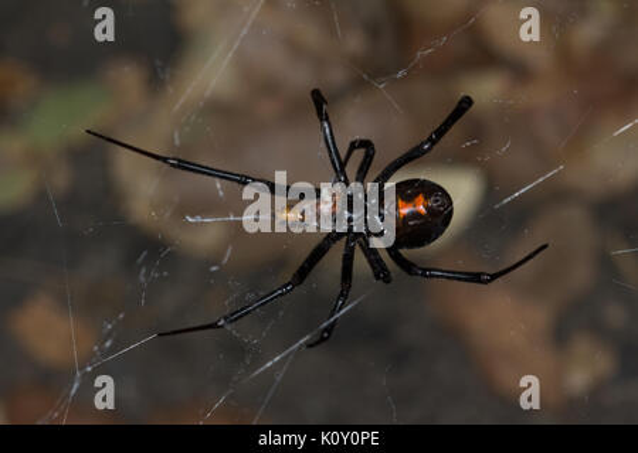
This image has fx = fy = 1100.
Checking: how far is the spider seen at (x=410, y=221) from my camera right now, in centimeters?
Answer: 11.2 cm
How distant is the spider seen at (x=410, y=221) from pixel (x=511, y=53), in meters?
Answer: 0.030 m
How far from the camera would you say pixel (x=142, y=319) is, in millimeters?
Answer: 134 mm
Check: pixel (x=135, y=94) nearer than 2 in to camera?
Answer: Nope
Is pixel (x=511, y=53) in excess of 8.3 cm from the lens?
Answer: Yep
